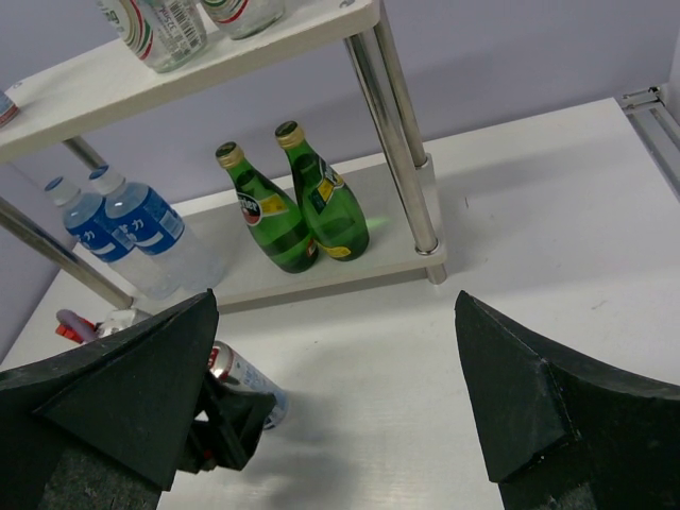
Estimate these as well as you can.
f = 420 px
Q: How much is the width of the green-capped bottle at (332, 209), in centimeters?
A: 5.6 centimeters.
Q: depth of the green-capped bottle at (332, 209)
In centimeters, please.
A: 46.5 centimeters.
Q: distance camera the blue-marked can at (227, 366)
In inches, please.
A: 16.2 inches.
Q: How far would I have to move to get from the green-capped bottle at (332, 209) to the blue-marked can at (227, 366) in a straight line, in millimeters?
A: 196 millimeters.
